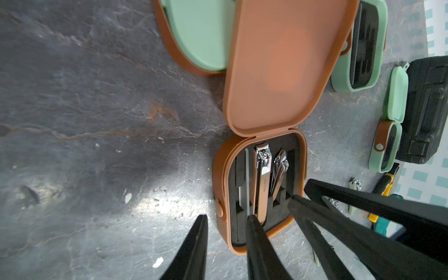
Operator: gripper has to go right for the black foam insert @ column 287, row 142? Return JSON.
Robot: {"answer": true}
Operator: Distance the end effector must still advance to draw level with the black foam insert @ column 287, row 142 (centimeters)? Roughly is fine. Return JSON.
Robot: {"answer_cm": 8}
